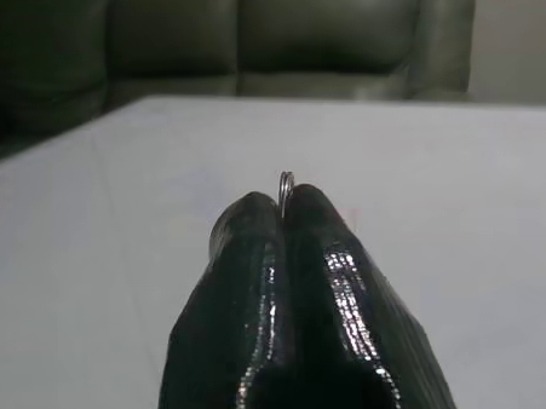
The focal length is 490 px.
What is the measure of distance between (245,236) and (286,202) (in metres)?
0.03

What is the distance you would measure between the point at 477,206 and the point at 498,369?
7.63 inches

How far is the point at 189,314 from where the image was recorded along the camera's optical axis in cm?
6.9

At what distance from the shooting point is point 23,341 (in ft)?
0.86

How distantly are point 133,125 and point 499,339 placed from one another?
2.047ft

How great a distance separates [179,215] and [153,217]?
0.02 m

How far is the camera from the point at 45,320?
0.28 m

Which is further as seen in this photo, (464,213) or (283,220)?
(464,213)

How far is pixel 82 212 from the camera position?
413 millimetres

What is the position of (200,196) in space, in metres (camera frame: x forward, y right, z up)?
(0.438, -0.066, 0.008)

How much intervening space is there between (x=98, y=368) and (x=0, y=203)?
25.8cm

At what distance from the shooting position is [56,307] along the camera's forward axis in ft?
0.96

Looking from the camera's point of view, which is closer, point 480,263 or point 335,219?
point 335,219

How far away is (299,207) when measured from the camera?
0.09 m

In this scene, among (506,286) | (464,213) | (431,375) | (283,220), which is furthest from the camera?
(464,213)

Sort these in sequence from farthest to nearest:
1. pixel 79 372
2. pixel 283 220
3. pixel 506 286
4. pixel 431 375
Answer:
pixel 506 286 > pixel 79 372 > pixel 283 220 > pixel 431 375

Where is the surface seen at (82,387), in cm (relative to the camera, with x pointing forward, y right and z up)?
(23.5, -9.1, -8.8)

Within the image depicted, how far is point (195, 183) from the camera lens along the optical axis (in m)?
0.47

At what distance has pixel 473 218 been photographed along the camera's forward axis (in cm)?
39.7

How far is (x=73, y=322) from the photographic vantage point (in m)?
0.28

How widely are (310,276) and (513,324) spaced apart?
0.25 metres

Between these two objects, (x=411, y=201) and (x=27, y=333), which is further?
(x=411, y=201)

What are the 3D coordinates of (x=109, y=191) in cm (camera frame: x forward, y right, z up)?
(45.4, -15.4, 1.2)
